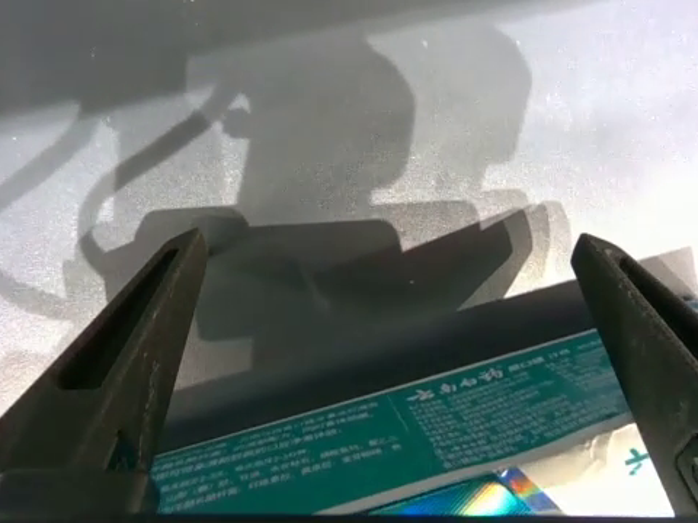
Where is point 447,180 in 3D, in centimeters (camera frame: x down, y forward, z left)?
(-2.3, 13.6, -2.9)

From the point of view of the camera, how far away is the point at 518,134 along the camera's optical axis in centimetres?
13.7

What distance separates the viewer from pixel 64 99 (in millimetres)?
119

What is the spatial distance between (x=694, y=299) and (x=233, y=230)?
0.147 meters

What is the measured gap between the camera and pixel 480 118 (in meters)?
0.134

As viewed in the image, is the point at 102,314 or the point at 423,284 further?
the point at 423,284

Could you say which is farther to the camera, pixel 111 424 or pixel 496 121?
pixel 496 121

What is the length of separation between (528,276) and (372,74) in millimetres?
75

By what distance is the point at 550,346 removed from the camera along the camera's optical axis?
0.143 metres

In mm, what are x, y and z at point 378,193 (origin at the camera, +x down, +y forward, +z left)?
(-19, 134, -9)

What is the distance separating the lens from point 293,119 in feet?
0.418

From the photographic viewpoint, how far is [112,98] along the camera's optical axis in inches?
4.73

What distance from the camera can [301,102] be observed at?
127mm

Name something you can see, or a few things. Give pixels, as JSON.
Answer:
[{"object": "teal toothpaste box", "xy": [474, 408]}]

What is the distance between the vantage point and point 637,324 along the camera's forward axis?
97mm

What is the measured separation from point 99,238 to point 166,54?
0.050m

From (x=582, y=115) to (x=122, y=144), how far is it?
0.128 m
